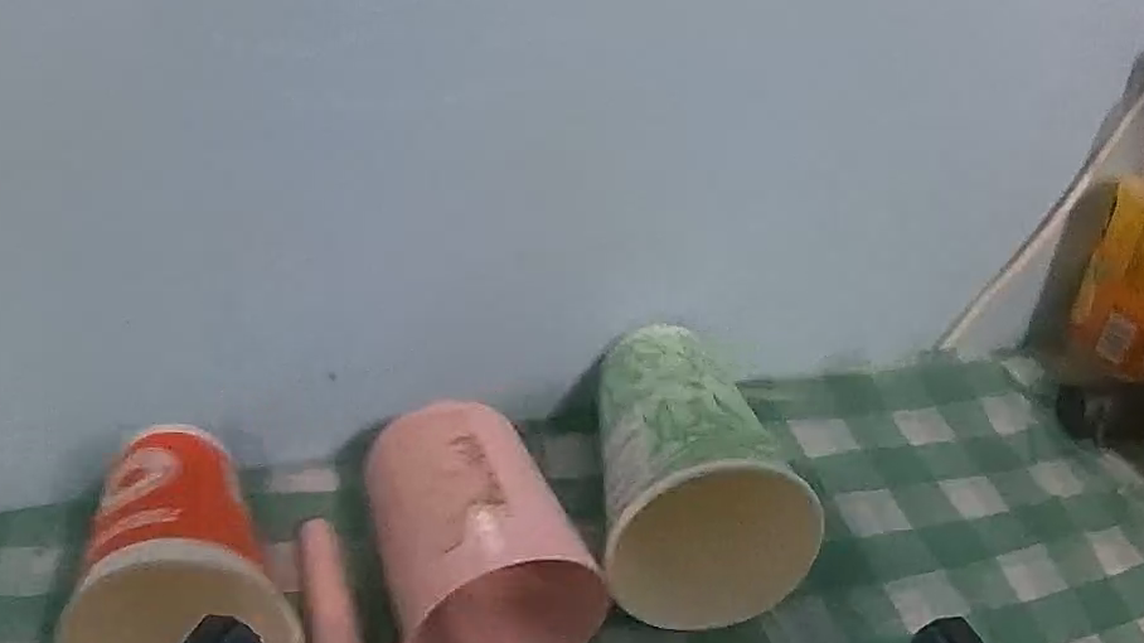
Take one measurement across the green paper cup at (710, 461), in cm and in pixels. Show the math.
Physical span ~ 12.8 cm
Endpoints: (706, 346), (717, 627)
Apparent span = sqrt((717 - 706)**2 + (627 - 346)**2) = 281 px
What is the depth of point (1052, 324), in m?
0.510
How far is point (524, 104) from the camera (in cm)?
30.2
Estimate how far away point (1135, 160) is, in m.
0.433
